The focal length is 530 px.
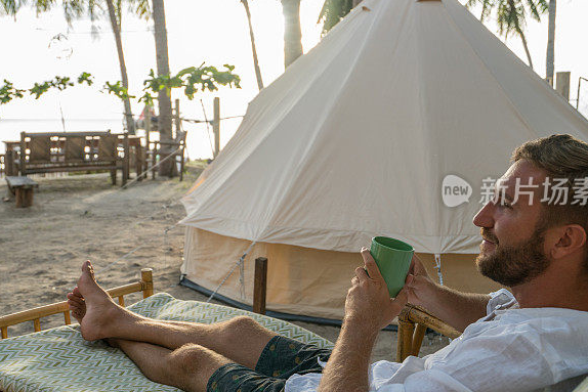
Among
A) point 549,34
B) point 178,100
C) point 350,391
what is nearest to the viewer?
point 350,391

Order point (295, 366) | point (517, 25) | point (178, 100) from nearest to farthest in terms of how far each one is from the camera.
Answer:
1. point (295, 366)
2. point (178, 100)
3. point (517, 25)

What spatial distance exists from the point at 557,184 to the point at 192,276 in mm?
3799

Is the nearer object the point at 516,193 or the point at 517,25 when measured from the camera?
the point at 516,193

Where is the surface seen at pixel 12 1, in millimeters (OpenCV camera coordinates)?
(-10588, -7333, 19392)

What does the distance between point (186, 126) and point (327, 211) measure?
11.0 m

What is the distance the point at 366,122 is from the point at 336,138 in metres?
0.26

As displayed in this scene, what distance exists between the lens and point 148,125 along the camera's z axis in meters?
14.1

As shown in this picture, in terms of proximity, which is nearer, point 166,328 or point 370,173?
point 166,328

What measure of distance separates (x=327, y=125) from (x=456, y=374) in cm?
304

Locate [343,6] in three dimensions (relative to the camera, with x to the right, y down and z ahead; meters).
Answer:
(2.05, -7.91, 22.38)

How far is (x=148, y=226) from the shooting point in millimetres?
7351

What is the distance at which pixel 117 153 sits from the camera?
11104 mm

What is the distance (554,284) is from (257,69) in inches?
806

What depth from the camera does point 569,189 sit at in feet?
4.33

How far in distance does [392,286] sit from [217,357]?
32.0 inches

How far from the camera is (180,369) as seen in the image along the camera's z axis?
1942 mm

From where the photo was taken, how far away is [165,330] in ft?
7.09

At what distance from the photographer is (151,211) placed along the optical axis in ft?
27.8

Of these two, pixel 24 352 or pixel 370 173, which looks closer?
pixel 24 352

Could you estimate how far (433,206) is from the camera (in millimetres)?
3756

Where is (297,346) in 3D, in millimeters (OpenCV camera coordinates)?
(11, 548, 1956)

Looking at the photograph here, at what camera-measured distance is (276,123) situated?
14.6 feet
